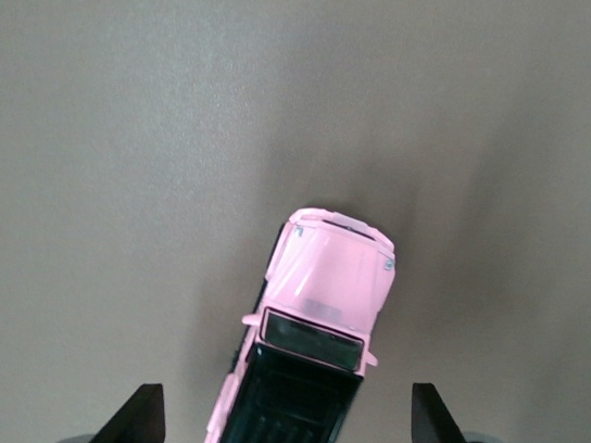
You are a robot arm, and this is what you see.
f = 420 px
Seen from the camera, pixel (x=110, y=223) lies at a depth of 19.9 cm.
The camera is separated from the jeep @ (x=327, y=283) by 16.8 cm.
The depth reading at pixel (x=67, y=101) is 19.1 cm.
